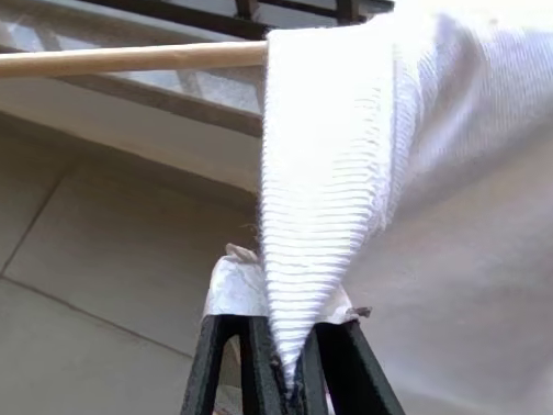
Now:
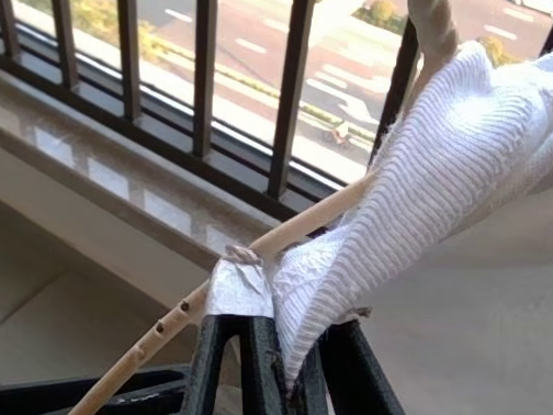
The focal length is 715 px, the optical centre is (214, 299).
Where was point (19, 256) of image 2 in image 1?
[25, 158]
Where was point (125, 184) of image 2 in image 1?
[90, 52]
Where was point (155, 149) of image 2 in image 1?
[108, 3]
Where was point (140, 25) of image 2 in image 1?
out of view
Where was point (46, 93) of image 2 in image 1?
out of view
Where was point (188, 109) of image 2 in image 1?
out of view
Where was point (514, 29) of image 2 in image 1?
out of view
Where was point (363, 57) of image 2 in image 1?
out of view
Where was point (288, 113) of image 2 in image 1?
out of view
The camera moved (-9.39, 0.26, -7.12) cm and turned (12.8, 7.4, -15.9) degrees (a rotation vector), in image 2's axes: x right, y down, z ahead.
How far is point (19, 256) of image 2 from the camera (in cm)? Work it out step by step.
Same point in image 1: (25, 158)
Lens distortion: small
Without the rotation = (25, 158) rotated by (-12.8, -7.4, 15.9) degrees = (-45, 256)
Disparity in x = -45 - 19 = -64 px
Pixels from centre = -45 - 214 = -259 px
Depth = (focal length × move right - pixels from centre × move ahead) / disparity = (715 × (-9.39) - (-259) × (-7.12)) / (-64) = (-6713.85 - 1844.08) / (-64) = -8557.93 / (-64) = 133.7 cm
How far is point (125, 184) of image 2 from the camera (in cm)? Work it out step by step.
Same point in image 1: (90, 52)
Lens distortion: small
Without the rotation = (90, 52) rotated by (-12.8, -7.4, 15.9) degrees = (52, 179)
Disparity in x = 52 - 125 = -73 px
Pixels from centre = 52 - 214 = -162 px
Depth = (focal length × move right - pixels from centre × move ahead) / disparity = (715 × (-9.39) - (-162) × (-7.12)) / (-73) = (-6713.85 - 1153.44) / (-73) = -7867.29 / (-73) = 107.8 cm
